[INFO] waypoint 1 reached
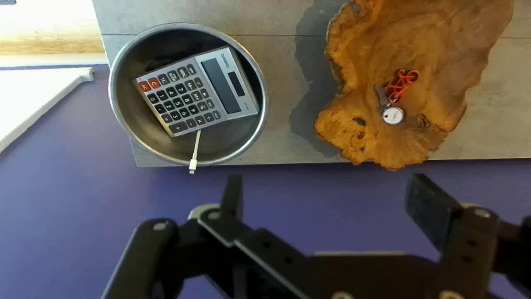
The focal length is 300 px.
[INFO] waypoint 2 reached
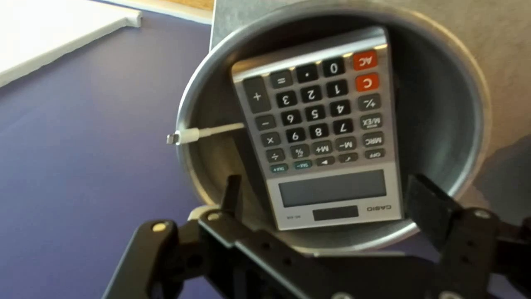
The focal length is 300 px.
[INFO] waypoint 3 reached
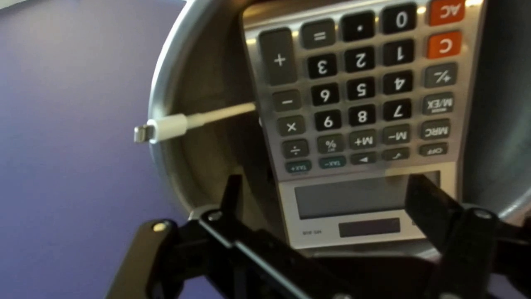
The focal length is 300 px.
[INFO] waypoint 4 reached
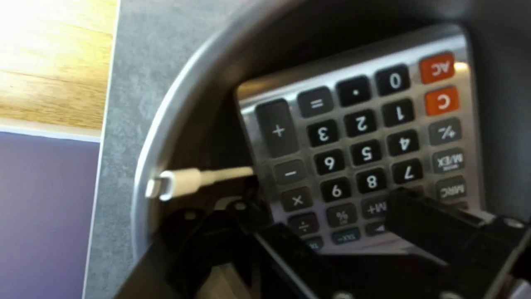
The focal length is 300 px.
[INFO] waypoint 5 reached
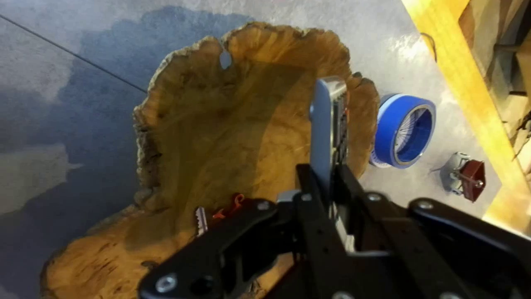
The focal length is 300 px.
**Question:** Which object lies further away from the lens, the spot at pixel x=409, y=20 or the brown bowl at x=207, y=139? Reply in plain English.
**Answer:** Of the two, the spot at pixel x=409, y=20 and the brown bowl at x=207, y=139, the farther is the spot at pixel x=409, y=20.

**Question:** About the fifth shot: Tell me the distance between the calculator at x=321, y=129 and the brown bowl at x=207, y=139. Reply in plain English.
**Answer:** A string stretched from the calculator at x=321, y=129 to the brown bowl at x=207, y=139 would measure 11.5 cm.

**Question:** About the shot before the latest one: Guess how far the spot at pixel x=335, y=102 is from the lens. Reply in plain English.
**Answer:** The depth of the spot at pixel x=335, y=102 is 12.8 cm.

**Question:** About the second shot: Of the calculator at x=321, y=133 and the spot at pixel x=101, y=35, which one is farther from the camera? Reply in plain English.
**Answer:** Out of the spot at pixel x=101, y=35 and the calculator at x=321, y=133, the one further from the camera is the spot at pixel x=101, y=35.

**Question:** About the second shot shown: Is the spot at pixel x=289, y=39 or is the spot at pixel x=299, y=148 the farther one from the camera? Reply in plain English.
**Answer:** Of the pair the spot at pixel x=289, y=39 and the spot at pixel x=299, y=148, the one farther out is the spot at pixel x=299, y=148.

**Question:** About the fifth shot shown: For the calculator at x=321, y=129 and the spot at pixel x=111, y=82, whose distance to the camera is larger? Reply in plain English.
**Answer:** Between the spot at pixel x=111, y=82 and the calculator at x=321, y=129, the one that lies farther from the camera is the spot at pixel x=111, y=82.

